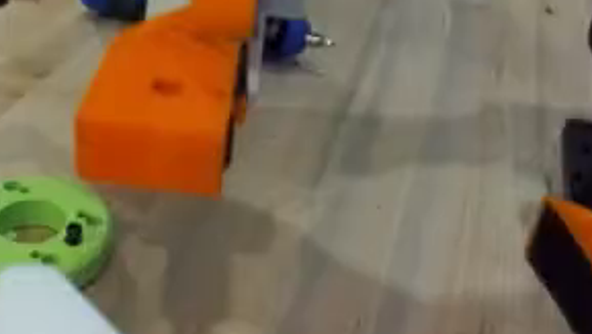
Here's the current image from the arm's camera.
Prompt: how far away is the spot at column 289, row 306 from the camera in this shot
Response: 40 centimeters

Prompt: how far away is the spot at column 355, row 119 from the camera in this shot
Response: 57 centimeters

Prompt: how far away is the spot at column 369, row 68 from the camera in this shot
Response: 65 centimeters

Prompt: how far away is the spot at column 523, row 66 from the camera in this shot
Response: 69 centimeters

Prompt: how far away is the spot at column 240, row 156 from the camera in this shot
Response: 51 centimeters

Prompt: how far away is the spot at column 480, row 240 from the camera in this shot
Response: 47 centimeters

